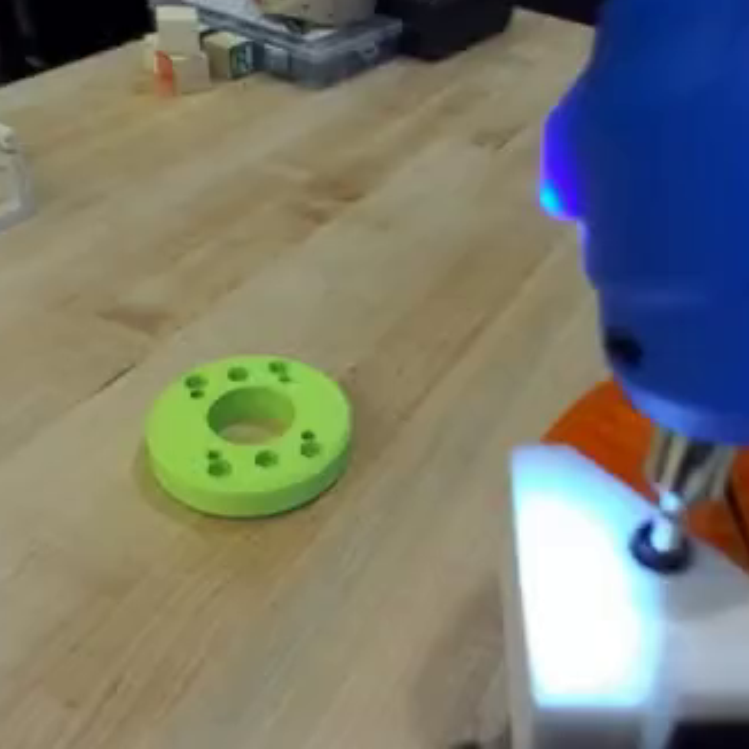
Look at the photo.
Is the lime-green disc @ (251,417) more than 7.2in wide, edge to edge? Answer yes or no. no
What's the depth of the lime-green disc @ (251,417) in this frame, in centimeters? 39.0cm or so.
